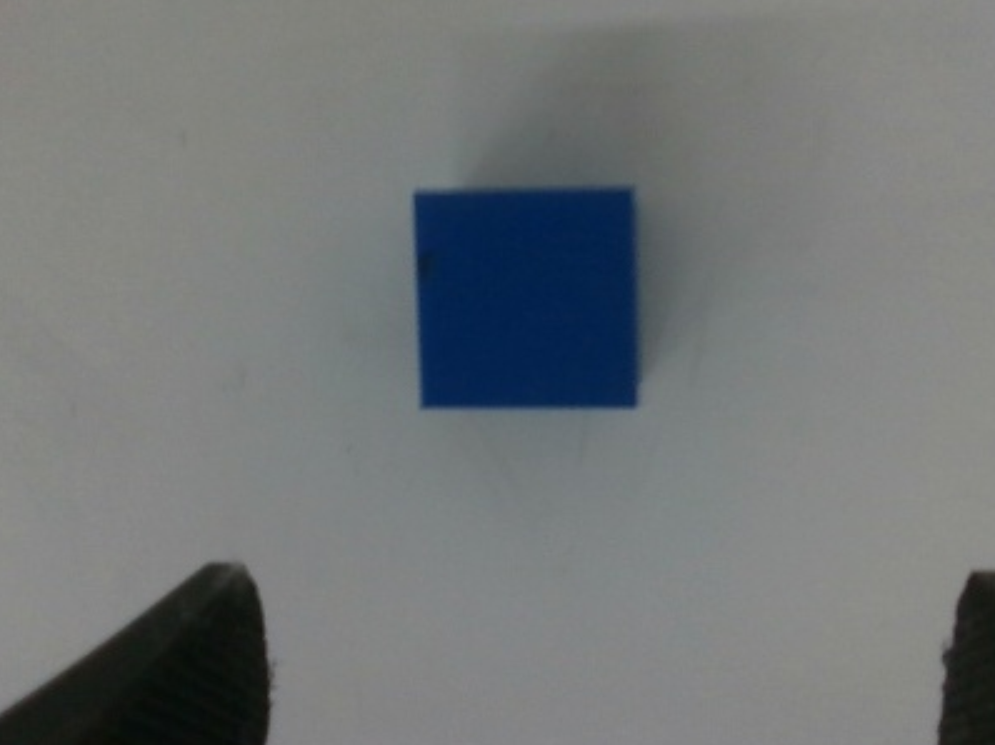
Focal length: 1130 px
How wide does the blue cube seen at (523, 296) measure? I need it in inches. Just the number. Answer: 2.1
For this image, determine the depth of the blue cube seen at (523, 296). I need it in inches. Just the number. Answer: 10.4
